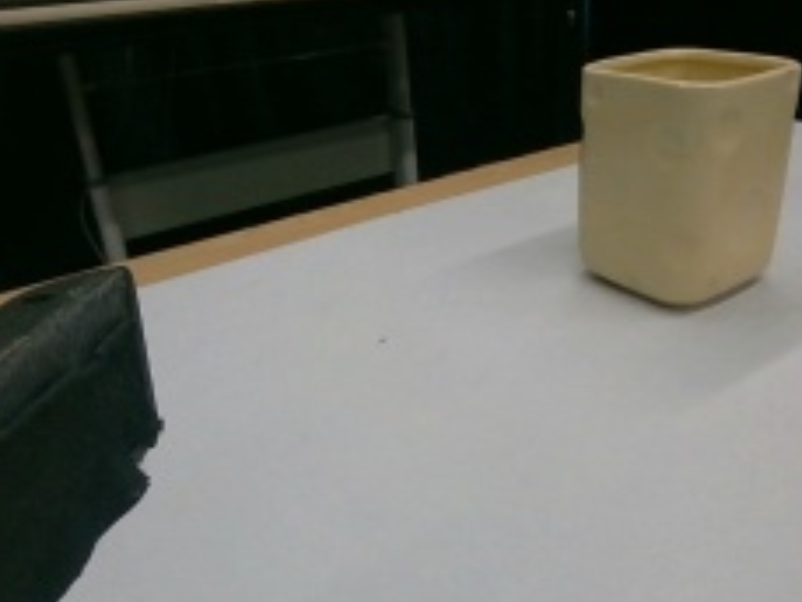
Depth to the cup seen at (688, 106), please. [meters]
~0.326 m
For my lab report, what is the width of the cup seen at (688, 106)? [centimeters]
~9.8 cm
